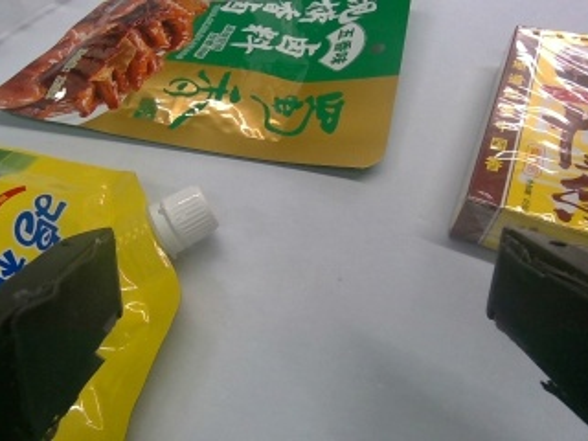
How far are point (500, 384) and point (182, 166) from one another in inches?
6.12

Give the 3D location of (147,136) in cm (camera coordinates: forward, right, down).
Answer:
(20.2, -7.5, -4.3)

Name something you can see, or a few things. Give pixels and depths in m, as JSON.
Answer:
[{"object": "red-and-yellow box", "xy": [570, 138], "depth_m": 0.154}]

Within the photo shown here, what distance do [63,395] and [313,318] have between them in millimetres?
91

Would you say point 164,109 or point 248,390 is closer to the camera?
point 248,390

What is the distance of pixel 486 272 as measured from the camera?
15.1 centimetres

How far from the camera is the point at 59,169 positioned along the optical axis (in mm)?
177

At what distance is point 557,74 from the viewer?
0.581 feet

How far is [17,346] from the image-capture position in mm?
55

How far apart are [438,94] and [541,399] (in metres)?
0.15

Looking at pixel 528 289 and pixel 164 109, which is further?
pixel 164 109

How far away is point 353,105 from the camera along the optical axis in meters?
0.20

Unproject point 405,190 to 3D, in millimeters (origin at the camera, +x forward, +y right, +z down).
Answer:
(175, 47, -13)

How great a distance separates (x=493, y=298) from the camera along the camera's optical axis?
0.299 ft

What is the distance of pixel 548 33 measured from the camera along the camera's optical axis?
197mm

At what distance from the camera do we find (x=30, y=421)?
5.8 cm

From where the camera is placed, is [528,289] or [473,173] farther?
[473,173]

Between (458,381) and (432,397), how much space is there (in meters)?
0.01
